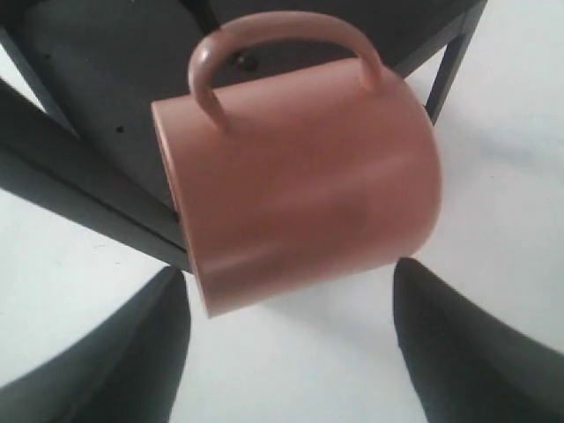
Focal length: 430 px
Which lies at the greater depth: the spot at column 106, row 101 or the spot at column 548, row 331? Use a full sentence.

Between the spot at column 106, row 101 and the spot at column 548, row 331, the more distant from the lens is the spot at column 548, row 331.

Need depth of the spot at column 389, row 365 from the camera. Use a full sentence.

The estimated depth of the spot at column 389, row 365 from the camera is 14.3 inches.

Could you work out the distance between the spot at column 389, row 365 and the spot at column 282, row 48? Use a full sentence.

A string stretched from the spot at column 389, row 365 to the spot at column 282, row 48 would measure 10.6 inches.

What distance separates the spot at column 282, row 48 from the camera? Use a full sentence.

Relative to the camera, the spot at column 282, row 48 sits at a depth of 9.8 inches.

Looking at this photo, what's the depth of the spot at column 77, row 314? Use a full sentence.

From the look of it, the spot at column 77, row 314 is 15.8 inches from the camera.

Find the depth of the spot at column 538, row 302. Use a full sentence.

The spot at column 538, row 302 is at a depth of 14.5 inches.

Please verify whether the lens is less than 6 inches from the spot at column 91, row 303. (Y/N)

N.

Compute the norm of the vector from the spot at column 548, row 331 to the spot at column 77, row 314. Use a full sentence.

In the real scene, the spot at column 548, row 331 and the spot at column 77, row 314 are separated by 16.1 inches, point to point.

